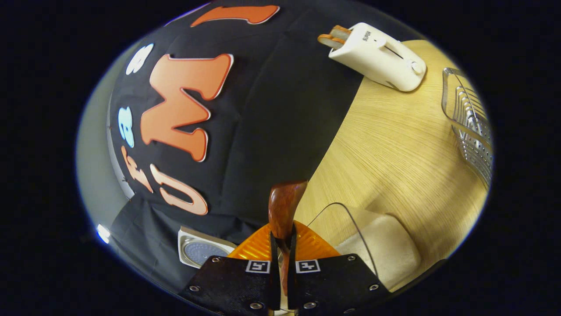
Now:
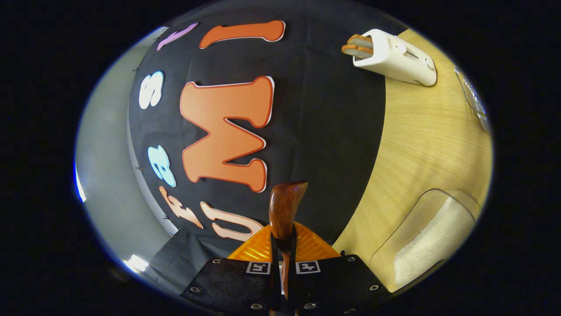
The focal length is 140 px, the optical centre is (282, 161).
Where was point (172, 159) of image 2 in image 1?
[134, 121]
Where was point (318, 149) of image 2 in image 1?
[259, 130]
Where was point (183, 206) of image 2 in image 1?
[137, 168]
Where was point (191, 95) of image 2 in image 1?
[162, 65]
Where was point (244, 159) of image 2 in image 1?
[190, 128]
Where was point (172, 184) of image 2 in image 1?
[131, 145]
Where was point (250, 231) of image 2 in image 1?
[191, 201]
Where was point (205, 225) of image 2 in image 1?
[154, 189]
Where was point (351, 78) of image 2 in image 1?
[321, 69]
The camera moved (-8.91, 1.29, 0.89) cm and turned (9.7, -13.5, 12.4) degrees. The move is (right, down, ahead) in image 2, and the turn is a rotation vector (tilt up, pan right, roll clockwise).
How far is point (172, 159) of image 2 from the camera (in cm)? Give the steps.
Same point in image 1: (134, 121)
Lens distortion: too large to triangulate
Depth ≈ 45.2 cm
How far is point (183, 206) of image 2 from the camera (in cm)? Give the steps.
Same point in image 1: (137, 168)
Lens distortion: too large to triangulate
Depth ≈ 54.9 cm
